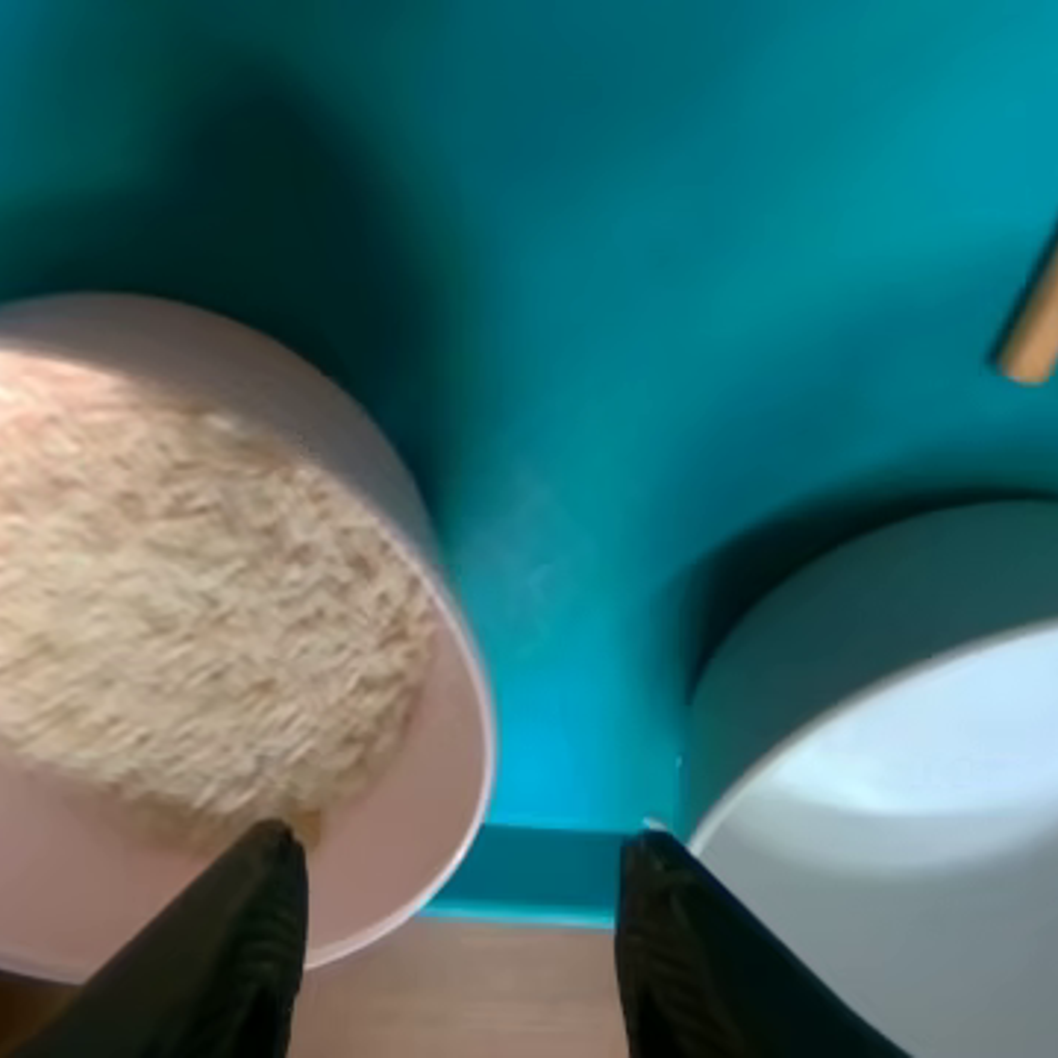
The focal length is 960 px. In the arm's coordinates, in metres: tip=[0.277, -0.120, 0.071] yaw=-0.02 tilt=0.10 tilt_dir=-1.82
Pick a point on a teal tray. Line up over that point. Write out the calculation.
Teal tray: pixel (642, 233)
Spot straight below the gripper: (471, 485)
Gap right in the picture: about 0.024 m
Gap up in the picture: about 0.043 m
Picture right, in the arm's axes = (cos(yaw), sin(yaw)) = (cos(-0.02), sin(-0.02)) = (1.000, -0.020)
Picture up, in the arm's axes = (-sin(yaw), cos(yaw)) = (0.020, 1.000)
Move = gap right * picture right + gap up * picture up = 0.024 * (1.000, -0.020) + 0.043 * (0.020, 1.000) = (0.025, 0.043) m
Target = tip + move = (0.277, -0.120) + (0.025, 0.043) = (0.302, -0.077) m
Length of the move = sqrt(0.025^2 + 0.043^2) = 0.050 m
Lined up to begin with (within 0.02 m)? 0.050 >= 0.02, so no
